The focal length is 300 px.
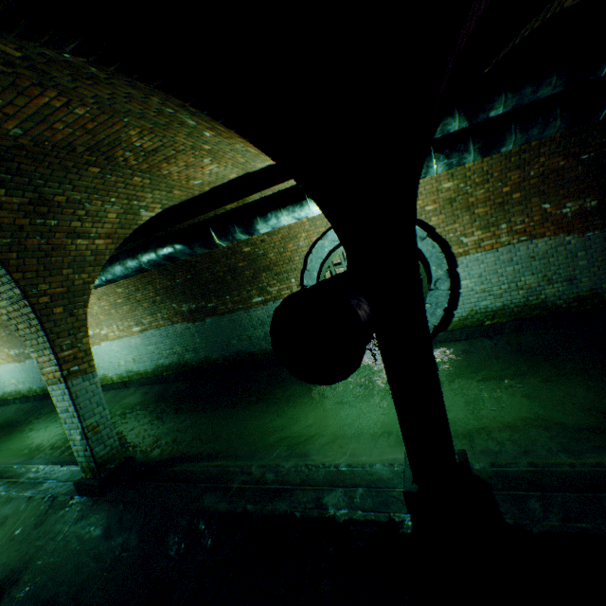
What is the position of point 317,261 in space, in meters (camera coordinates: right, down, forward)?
(0.37, -1.04, 7.62)

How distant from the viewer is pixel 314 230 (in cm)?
748

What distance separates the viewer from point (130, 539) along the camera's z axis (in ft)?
12.4

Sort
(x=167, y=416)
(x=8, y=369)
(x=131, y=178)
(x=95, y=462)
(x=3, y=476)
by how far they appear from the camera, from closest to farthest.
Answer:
1. (x=131, y=178)
2. (x=95, y=462)
3. (x=3, y=476)
4. (x=167, y=416)
5. (x=8, y=369)

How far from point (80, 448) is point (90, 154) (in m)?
4.23

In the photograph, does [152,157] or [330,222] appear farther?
[152,157]

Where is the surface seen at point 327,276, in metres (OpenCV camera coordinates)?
(0.63, -0.68, 7.96)

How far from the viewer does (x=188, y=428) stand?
7.38 metres

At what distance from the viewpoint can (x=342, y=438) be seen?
5.01 metres

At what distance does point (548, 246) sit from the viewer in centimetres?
627

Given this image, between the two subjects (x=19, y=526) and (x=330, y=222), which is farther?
(x=19, y=526)

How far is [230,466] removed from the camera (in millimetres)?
4457

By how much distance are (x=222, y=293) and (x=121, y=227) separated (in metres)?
4.39

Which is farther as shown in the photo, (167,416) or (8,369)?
(8,369)

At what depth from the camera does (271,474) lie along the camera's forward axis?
4016mm

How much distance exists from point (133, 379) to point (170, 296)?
13.0ft

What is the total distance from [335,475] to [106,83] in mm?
4414

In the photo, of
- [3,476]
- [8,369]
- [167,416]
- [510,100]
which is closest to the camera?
[510,100]

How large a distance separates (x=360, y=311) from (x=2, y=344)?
59.1ft

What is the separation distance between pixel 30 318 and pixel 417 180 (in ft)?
17.0

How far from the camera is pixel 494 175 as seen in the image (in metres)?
6.06

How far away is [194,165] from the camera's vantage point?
4.41 metres

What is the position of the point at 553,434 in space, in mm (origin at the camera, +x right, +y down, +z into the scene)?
(3206, 1679, 3879)
